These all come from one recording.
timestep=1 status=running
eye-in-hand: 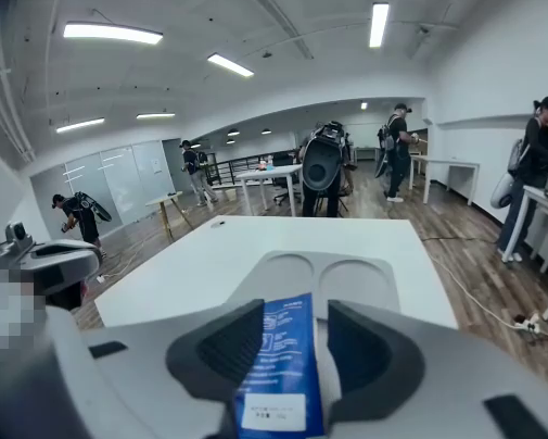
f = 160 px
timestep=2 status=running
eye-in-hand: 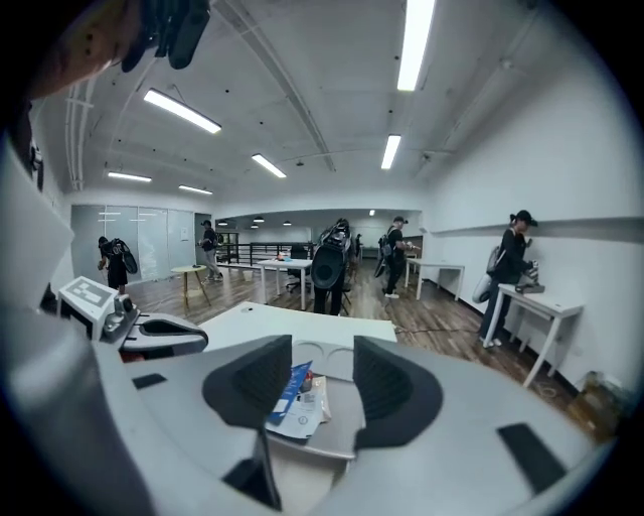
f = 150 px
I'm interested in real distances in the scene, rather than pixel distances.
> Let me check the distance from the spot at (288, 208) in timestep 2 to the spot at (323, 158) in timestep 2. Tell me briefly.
About 1.91m apart.
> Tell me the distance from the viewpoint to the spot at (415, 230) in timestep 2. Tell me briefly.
4.69m or so.
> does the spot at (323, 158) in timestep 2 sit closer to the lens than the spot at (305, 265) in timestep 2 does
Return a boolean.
false
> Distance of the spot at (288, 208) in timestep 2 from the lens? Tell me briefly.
Approximately 4.80m.
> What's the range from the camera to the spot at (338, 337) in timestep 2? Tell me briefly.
0.54m, roughly.
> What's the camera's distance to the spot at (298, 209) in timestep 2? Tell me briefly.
Depth: 4.74m.
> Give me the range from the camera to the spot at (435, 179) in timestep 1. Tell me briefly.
Estimated at 2.81m.
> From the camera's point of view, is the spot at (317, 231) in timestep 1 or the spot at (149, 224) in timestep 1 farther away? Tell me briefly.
The spot at (149, 224) in timestep 1, I'd say.
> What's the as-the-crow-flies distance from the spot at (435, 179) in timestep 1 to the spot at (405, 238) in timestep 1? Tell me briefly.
Approximately 4.44m.
